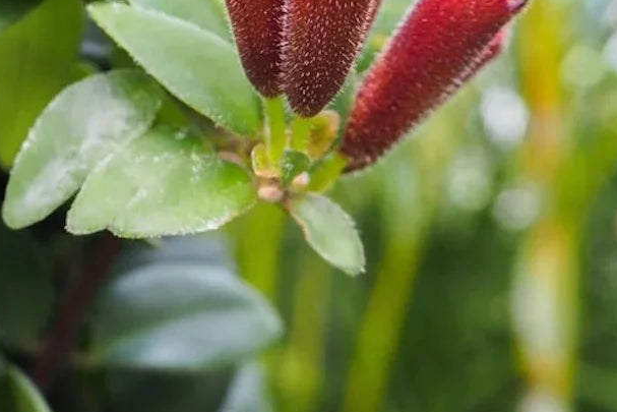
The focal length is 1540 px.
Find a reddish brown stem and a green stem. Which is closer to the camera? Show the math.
Reddish brown stem: pixel (73, 310), depth ≈ 16.6 cm
Green stem: pixel (275, 128), depth ≈ 13.5 cm
Compare the depths: 13.5 < 16.6
Closer to the camera: green stem
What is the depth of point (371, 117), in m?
0.140
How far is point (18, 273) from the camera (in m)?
0.170
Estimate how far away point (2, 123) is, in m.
0.157
